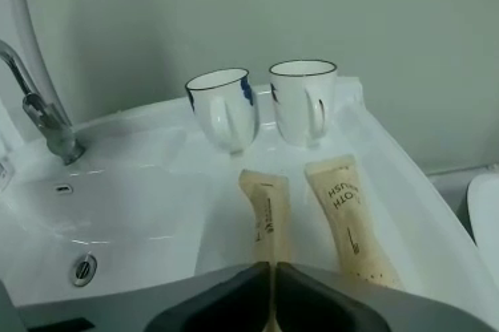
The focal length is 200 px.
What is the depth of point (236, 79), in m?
0.24
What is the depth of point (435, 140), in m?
0.53
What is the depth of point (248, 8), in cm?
32.3
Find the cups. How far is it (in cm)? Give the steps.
Pixel: (305, 98)
Endpoints: (274, 103), (330, 103)
Size in pixels = 330 − 274 = 56 px
True size ≈ 6.2 cm
Distance from the camera = focal length × true size ÷ size in pixels = 200 × 6.2 ÷ 56 = 22.1 cm
